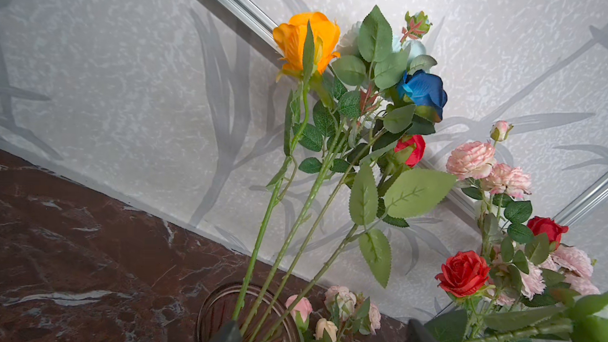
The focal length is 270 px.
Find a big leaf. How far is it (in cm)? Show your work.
Position in the image: (421, 187)
Edges: (393, 216), (436, 171)
Apparent size = sqrt((436 - 393)^2 + (216 - 171)^2) = 62 px
Actual size: about 5.8 cm
Depth = focal length * actual size / apparent size = 270 * 5.8 / 62 = 25.3 cm
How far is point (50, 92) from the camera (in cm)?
43.4
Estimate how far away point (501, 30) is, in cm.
51.0
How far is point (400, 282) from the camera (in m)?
0.807
